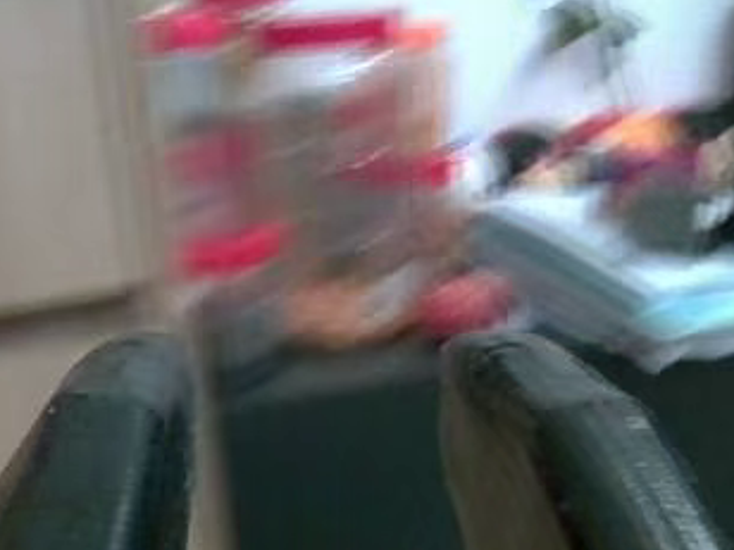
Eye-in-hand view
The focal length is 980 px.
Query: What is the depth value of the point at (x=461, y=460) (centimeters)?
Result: 9.9 cm
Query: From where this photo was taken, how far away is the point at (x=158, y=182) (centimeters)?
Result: 44.7 cm
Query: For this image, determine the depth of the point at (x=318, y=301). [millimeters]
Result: 794 mm
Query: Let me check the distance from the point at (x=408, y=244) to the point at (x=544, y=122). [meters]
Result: 0.382 m
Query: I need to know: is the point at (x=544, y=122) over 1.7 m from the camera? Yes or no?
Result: no
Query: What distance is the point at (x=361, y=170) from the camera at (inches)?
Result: 31.4 in
